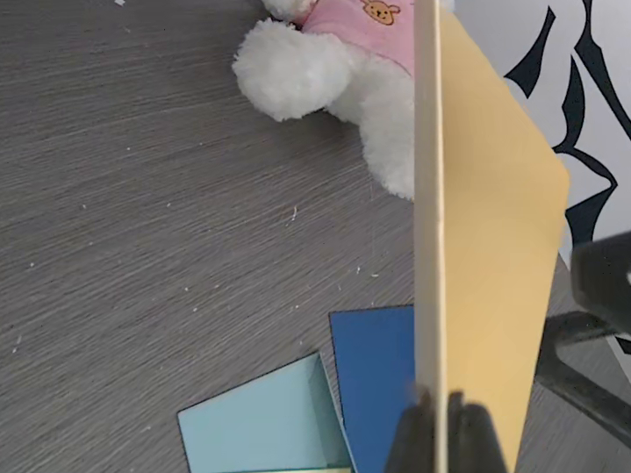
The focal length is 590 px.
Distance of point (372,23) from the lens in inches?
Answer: About 20.6 in.
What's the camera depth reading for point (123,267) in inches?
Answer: About 16.9 in.
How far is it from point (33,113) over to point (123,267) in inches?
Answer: About 4.5 in.
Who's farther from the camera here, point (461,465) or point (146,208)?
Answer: Point (146,208).
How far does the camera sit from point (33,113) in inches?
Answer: About 16.9 in.
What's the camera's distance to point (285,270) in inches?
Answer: About 19.4 in.
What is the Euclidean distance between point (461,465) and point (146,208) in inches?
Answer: About 15.5 in.
